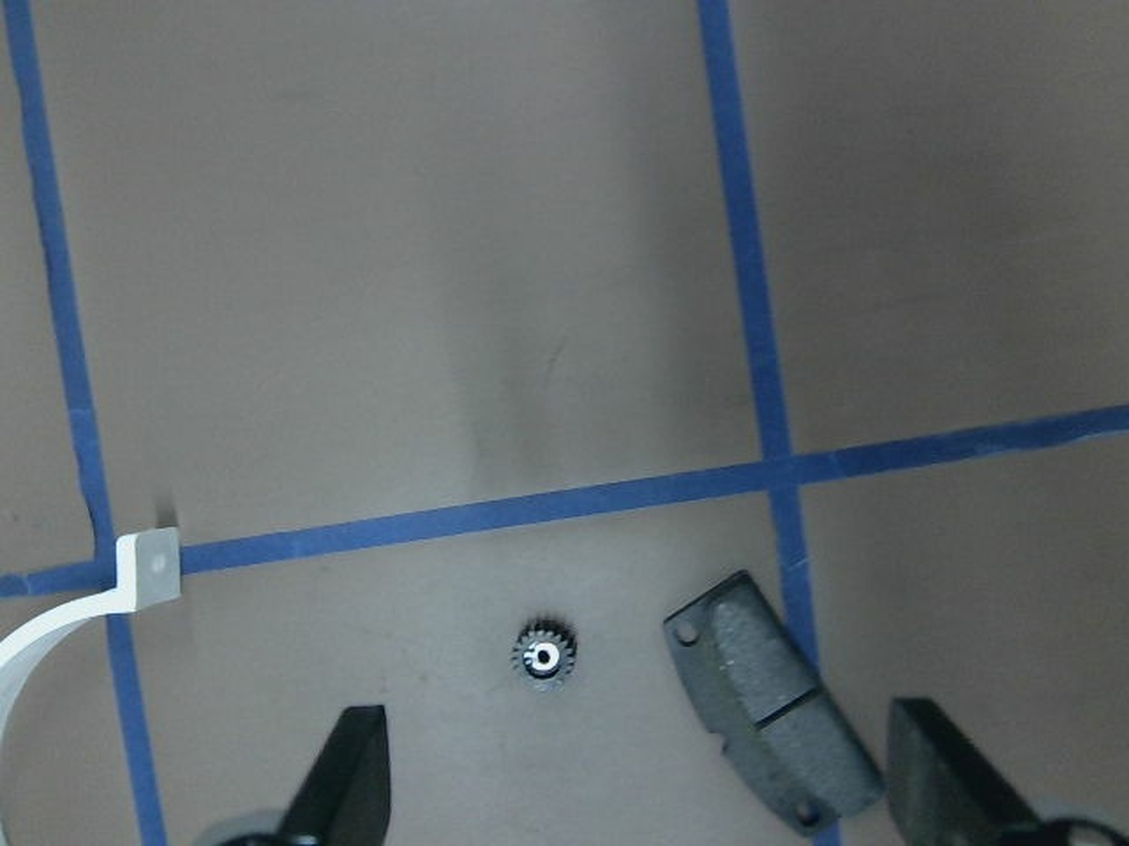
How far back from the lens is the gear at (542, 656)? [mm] About 286 millimeters.
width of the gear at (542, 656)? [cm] About 2.2 centimeters.
